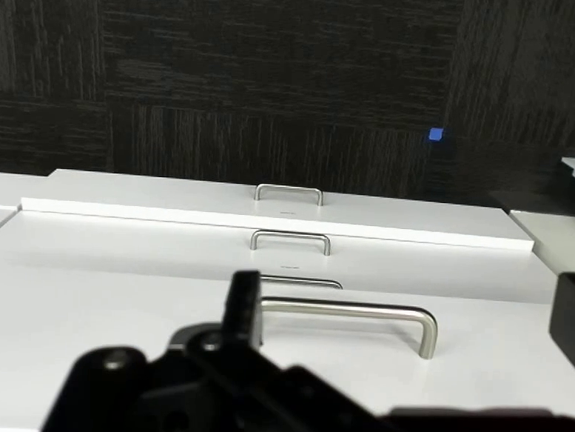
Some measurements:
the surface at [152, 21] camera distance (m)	0.980
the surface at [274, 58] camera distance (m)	1.007
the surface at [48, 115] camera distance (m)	1.039
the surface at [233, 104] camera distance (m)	1.038
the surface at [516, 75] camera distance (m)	1.021
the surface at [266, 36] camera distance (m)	0.991
